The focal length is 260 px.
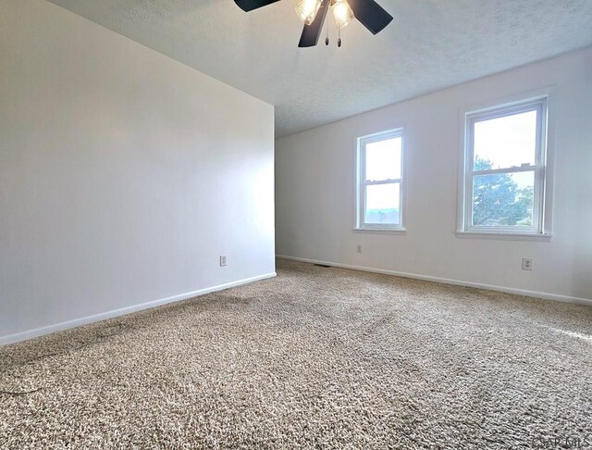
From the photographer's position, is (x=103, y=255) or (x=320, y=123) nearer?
(x=103, y=255)

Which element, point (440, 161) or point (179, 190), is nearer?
point (179, 190)

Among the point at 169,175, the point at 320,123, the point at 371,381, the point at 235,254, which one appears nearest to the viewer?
the point at 371,381

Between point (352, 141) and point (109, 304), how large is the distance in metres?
3.56

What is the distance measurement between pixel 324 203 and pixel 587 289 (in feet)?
10.2

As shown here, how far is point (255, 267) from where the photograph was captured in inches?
129

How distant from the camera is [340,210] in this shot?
4.10 m

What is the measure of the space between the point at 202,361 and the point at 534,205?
10.8 ft

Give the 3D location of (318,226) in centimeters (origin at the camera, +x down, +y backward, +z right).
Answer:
(2, -441, 39)

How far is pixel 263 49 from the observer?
227cm

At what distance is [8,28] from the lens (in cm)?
162

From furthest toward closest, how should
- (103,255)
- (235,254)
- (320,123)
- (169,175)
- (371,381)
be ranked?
1. (320,123)
2. (235,254)
3. (169,175)
4. (103,255)
5. (371,381)

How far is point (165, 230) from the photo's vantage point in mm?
2387

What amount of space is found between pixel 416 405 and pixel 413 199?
270cm

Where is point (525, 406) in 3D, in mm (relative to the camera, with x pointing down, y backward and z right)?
(776, -1090, 981)

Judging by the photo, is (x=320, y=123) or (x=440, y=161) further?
(x=320, y=123)

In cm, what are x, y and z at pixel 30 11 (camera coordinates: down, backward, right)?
(-142, -170, -176)

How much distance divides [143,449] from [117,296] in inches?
61.1

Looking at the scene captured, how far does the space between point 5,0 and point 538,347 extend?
3984mm

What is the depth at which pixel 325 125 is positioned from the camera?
4207 millimetres

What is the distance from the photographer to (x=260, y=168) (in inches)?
131

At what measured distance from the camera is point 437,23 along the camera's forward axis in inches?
77.0

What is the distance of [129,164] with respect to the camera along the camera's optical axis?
2158 millimetres
